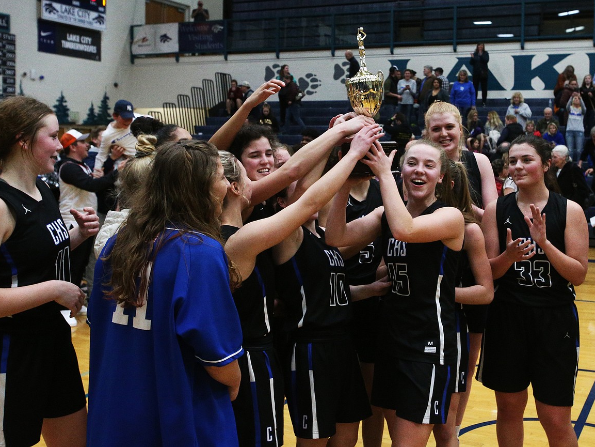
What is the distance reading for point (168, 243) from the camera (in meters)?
1.82

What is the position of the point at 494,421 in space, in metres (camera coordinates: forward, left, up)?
(4.18, -1.32, -1.33)

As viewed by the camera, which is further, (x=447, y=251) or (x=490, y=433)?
(x=490, y=433)

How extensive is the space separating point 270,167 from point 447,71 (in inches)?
583

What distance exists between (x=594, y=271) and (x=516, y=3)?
9.17 metres

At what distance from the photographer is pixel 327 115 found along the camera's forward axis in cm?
1703

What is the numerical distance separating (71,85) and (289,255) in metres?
17.8

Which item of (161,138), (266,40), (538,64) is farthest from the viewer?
(266,40)

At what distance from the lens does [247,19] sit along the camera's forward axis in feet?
61.7

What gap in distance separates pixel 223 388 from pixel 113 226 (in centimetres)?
93

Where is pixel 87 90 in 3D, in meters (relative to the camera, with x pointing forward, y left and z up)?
(18.96, 6.39, 4.05)

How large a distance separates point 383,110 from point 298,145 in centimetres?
742

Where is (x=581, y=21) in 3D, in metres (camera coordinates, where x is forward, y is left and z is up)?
(15.77, -7.19, 5.10)

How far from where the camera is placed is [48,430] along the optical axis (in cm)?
250

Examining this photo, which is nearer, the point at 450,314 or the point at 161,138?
the point at 450,314

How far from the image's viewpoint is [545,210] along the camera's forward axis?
3007 millimetres

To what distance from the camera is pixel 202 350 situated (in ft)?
5.79

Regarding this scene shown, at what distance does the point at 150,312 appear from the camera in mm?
1843

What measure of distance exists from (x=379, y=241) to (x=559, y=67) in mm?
14276

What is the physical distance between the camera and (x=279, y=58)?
18.5 meters

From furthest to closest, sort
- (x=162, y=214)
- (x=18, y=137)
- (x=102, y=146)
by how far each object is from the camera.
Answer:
(x=102, y=146)
(x=18, y=137)
(x=162, y=214)

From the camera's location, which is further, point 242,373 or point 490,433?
point 490,433

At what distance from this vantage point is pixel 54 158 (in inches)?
98.8
